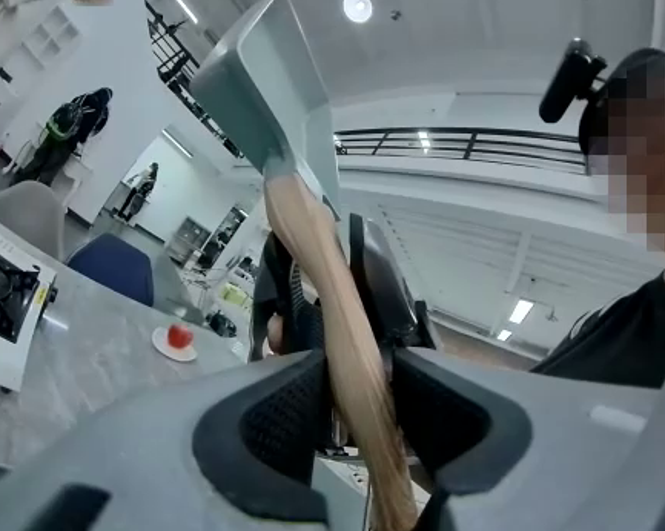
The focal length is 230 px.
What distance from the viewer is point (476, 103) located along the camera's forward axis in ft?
8.078

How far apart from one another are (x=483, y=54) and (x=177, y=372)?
451.7cm

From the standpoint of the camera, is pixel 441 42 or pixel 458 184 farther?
pixel 441 42

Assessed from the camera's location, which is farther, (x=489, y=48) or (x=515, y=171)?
(x=489, y=48)

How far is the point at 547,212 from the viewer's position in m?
1.307

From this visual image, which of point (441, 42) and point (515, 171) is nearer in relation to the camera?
point (515, 171)

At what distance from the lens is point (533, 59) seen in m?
1.724

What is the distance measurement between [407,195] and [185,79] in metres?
5.312

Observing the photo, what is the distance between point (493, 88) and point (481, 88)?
198mm

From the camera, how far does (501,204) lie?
1551 mm

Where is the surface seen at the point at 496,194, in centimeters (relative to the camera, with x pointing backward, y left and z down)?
(-160.6, -137.2, -58.2)

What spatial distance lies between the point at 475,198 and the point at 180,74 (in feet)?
19.410

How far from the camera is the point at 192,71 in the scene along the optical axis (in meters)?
3.660

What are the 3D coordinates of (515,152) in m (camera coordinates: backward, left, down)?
(-1.769, -1.845, -1.125)

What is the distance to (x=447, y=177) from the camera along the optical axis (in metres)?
1.929

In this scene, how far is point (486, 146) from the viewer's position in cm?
202.2

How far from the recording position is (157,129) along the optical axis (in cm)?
283.2

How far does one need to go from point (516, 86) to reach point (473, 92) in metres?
0.679

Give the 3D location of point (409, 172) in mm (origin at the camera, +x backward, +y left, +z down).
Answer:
(-2166, -776, -948)

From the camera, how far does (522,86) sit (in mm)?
2017

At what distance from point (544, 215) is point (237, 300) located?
415.5 cm
